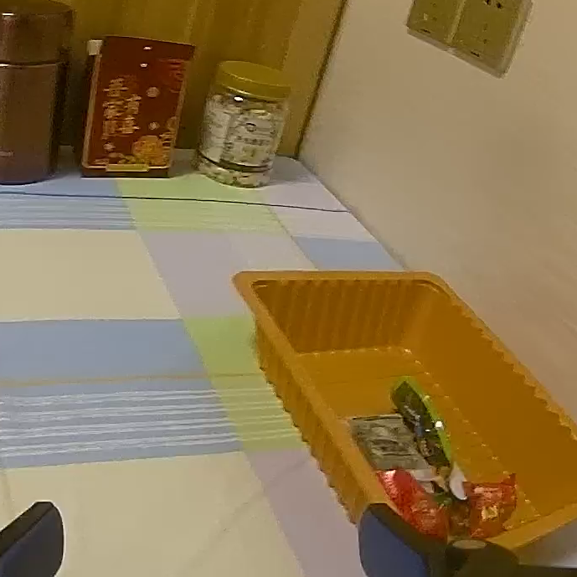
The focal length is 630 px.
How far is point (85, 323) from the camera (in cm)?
48.5
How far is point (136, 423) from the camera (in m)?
0.418
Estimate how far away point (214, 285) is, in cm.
56.5
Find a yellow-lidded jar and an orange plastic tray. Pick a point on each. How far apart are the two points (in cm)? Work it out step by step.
Yellow-lidded jar: pixel (250, 98), depth ≈ 67.9 cm
Orange plastic tray: pixel (338, 340), depth ≈ 52.1 cm
Difference in the image plane ≈ 29.3 cm
Depth difference = 67.9 − 52.1 = 15.8 cm
Distance = √(difference in the image plane² + depth difference²) = √(29.3² + 15.8²) = 33.3 cm
